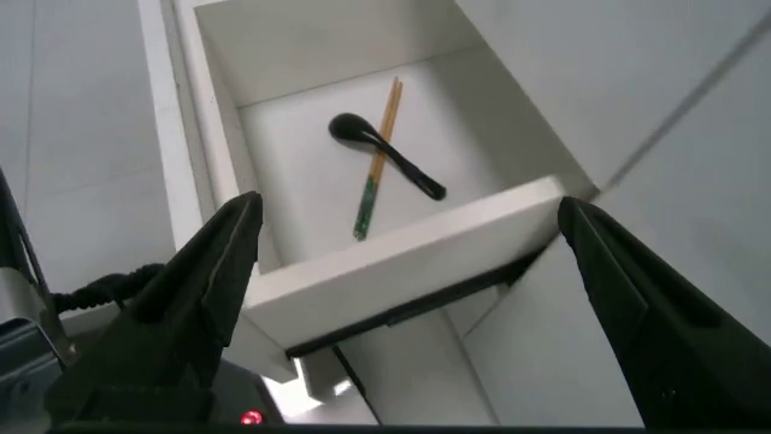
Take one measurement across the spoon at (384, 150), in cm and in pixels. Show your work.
Physical size: about 16.2 cm
Opposite edges: (333, 118), (445, 188)
Size in pixels = sqrt((445 - 333)^2 + (188 - 118)^2) = 132 px
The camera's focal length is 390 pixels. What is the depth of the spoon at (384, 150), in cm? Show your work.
Depth = focal length * physical size / size in pixels = 390 * 16.2 / 132 = 47.9 cm
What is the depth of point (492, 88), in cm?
55.1
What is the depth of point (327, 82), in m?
0.521
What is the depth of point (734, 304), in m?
0.196
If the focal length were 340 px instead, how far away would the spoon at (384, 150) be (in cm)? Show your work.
Depth = focal length * physical size / size in pixels = 340 * 16.2 / 132 = 41.7 cm
